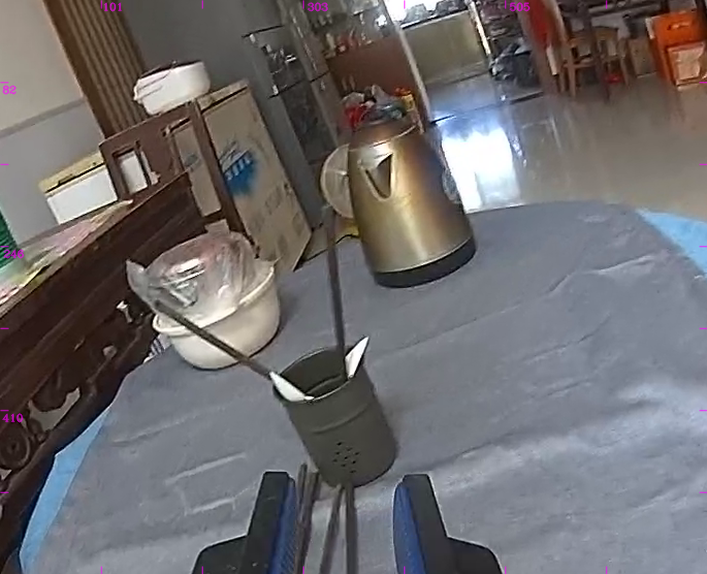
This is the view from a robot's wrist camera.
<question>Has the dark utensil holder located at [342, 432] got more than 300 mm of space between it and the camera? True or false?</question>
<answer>true</answer>
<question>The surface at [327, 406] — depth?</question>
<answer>498 mm</answer>
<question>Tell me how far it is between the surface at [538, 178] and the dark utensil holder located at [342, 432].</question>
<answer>2684 mm</answer>
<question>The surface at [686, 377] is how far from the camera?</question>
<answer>481 mm</answer>
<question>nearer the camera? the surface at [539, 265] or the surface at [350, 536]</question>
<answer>the surface at [350, 536]</answer>
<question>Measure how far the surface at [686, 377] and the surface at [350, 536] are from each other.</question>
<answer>310 mm</answer>
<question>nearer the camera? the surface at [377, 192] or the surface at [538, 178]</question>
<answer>the surface at [377, 192]</answer>
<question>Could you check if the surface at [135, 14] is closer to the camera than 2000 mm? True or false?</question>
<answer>false</answer>
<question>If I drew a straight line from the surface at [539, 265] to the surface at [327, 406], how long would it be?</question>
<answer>396 mm</answer>
